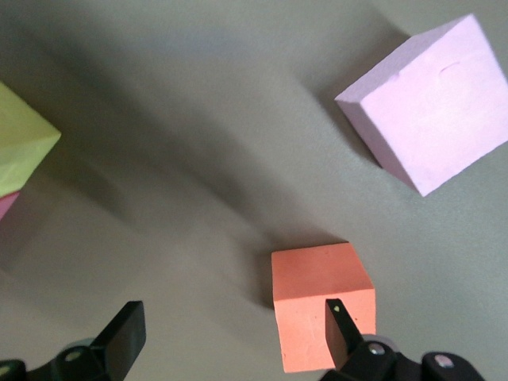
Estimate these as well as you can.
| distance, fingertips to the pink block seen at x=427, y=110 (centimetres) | 13.9 |
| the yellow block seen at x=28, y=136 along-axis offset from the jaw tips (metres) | 0.033 |
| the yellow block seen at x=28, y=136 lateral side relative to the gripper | left |
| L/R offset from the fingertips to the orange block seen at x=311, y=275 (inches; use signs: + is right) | 1.9 |
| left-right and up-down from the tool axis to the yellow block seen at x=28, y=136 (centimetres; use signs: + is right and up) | -12.7, 9.0 |
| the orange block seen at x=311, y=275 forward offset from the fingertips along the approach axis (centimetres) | 4.2 |
